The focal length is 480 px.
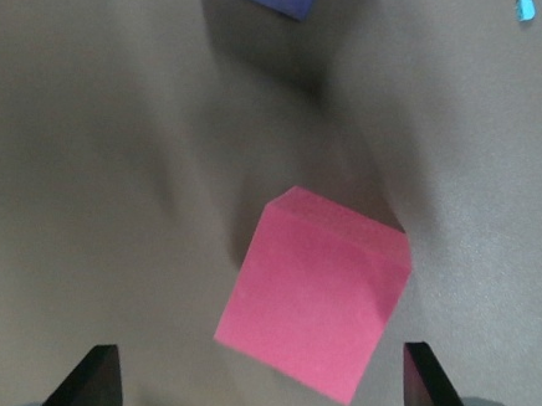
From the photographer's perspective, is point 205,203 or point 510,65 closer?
point 510,65

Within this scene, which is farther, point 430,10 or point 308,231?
point 430,10

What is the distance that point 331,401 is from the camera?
0.249 m

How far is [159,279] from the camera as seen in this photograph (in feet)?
0.861

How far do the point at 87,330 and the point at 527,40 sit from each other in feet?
0.886

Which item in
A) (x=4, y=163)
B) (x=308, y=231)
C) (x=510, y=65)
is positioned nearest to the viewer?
(x=308, y=231)

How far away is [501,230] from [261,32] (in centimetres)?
14.8

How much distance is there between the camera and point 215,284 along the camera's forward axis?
0.838 ft

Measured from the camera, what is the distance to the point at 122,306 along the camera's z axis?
0.884 ft

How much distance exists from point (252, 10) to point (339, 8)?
1.69 inches

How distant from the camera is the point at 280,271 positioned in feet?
0.602

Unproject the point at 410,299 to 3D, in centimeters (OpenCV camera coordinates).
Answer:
(6.8, 4.7, 23.3)

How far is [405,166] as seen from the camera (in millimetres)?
225

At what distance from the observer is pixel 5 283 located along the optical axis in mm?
285

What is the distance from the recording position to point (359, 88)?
22.5 centimetres

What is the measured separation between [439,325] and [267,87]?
14.3 centimetres

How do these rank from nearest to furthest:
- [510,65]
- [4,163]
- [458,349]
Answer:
1. [510,65]
2. [458,349]
3. [4,163]

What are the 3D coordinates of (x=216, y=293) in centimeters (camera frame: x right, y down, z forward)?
(-2.8, 4.7, 25.6)

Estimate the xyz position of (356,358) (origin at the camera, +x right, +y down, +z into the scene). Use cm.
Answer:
(3.2, 5.8, 18.1)

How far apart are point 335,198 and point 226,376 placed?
11.2 centimetres

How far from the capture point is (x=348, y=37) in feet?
0.733

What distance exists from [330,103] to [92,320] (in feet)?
0.579

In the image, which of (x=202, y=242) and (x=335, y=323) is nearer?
(x=335, y=323)
